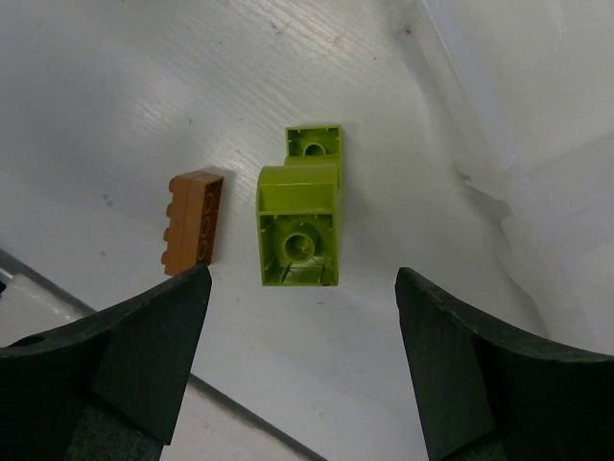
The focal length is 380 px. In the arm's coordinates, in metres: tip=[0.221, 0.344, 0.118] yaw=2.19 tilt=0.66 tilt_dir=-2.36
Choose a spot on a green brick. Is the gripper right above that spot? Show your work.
Green brick: pixel (300, 226)
Where the gripper would land: (304, 268)
Error right in the picture ≈ -0.001 m
Error up in the picture ≈ 0.017 m
Picture right, in the arm's axes = (cos(yaw), sin(yaw)) = (cos(2.19), sin(2.19)) = (-0.580, 0.814)
Picture up, in the arm's axes = (-sin(yaw), cos(yaw)) = (-0.814, -0.580)
Move = error right · picture right + error up · picture up = -0.001 · (-0.580, 0.814) + 0.017 · (-0.814, -0.580) = (-0.013, -0.011) m
Target = tip + move = (0.221, 0.344) + (-0.013, -0.011) = (0.208, 0.333) m
Distance to move = √((-0.013)² + (-0.011)²) = 0.017 m
Lined up (within 0.02 m)? 0.017 < 0.02, so yes
